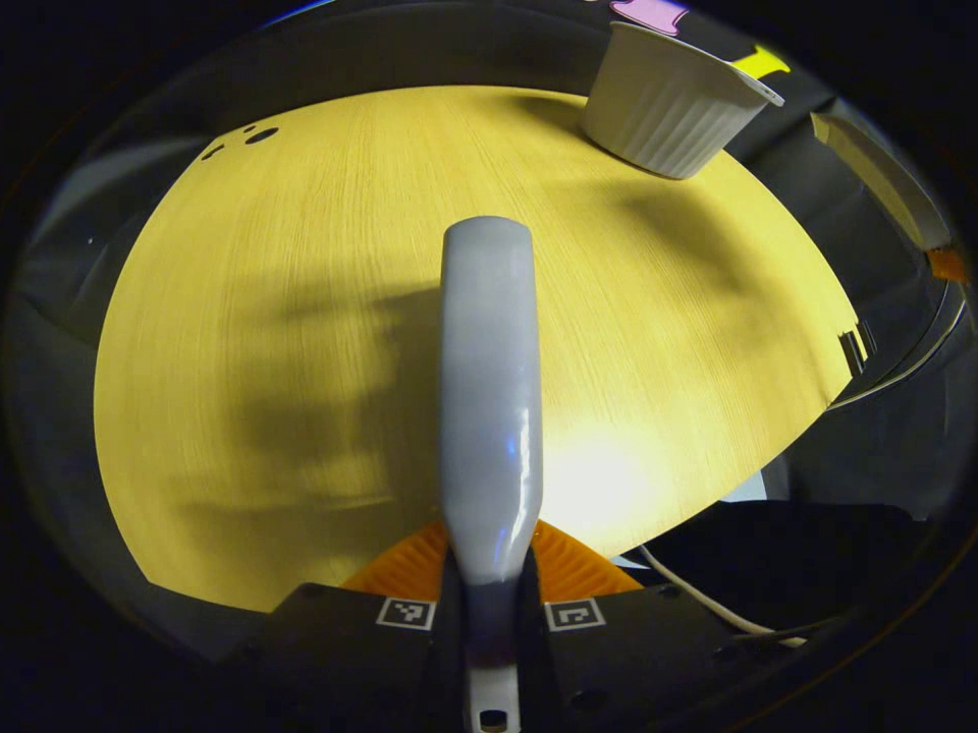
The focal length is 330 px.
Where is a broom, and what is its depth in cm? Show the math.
Position in the image: (490, 387)
Endpoints: (440, 474), (542, 474)
Size in the image = 542 - 440 = 102 px
True size: about 3.5 cm
Distance from the camera = focal length * true size / size in the image = 330 * 3.5 / 102 = 11.3 cm
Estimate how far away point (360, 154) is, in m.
0.206
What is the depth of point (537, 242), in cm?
20.2
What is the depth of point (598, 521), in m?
0.162
